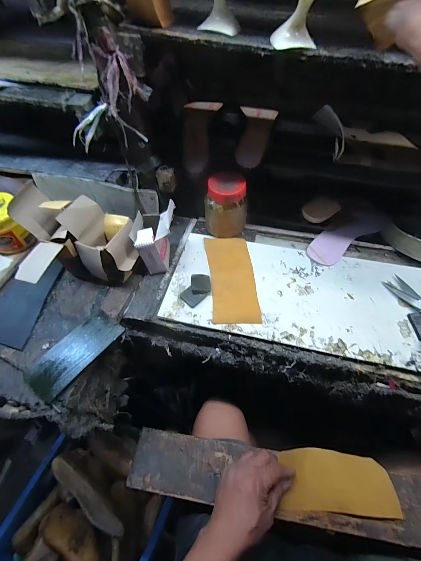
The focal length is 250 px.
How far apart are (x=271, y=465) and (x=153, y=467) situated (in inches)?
7.77

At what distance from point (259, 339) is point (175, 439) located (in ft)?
0.801

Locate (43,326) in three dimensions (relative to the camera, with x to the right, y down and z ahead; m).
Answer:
(-0.292, 0.080, 0.439)

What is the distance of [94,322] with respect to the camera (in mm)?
428

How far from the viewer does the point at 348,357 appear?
381 millimetres

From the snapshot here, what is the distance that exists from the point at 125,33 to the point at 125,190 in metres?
0.227

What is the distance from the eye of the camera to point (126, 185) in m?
0.486

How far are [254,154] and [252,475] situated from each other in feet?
1.712

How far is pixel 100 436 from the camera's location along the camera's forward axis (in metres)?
0.724

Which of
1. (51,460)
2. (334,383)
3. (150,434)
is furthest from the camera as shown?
(51,460)

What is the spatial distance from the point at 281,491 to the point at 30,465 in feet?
3.201

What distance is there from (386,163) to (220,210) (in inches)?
12.37

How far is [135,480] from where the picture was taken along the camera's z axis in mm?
416

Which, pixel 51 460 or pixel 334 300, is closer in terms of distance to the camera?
pixel 334 300

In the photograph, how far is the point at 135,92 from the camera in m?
0.325

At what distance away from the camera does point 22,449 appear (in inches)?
35.49

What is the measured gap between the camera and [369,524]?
0.378 m

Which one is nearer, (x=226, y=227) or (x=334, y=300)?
(x=334, y=300)

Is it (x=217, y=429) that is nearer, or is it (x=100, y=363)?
(x=100, y=363)

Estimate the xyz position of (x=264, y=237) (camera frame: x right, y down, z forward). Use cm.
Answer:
(11.6, -9.2, 53.9)

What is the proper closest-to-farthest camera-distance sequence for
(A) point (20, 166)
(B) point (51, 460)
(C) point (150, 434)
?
1. (C) point (150, 434)
2. (A) point (20, 166)
3. (B) point (51, 460)

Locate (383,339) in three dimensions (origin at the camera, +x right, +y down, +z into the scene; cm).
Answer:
(27.1, 9.2, 39.3)

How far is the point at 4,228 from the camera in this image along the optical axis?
0.487 meters
